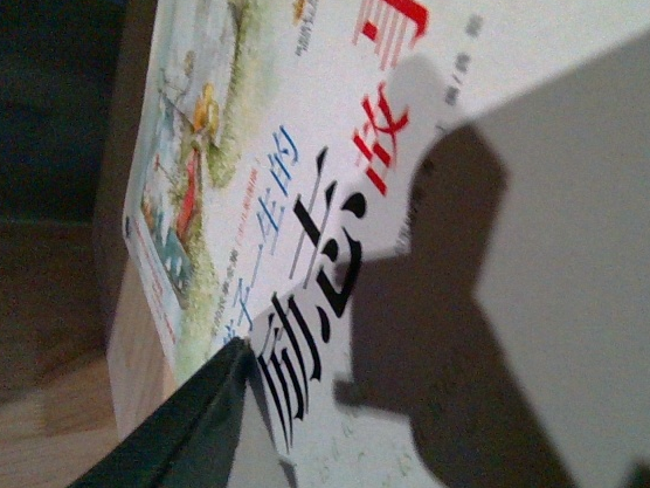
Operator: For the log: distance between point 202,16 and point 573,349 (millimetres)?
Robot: Straight line: 141 mm.
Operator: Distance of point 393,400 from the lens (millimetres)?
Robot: Depth: 72 mm.
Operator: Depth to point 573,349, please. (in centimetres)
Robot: About 5.1 cm from the camera.
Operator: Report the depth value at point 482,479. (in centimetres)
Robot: I'd estimate 5.9 cm.
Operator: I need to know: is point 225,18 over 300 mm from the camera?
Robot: No.
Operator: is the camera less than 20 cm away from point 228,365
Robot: Yes.
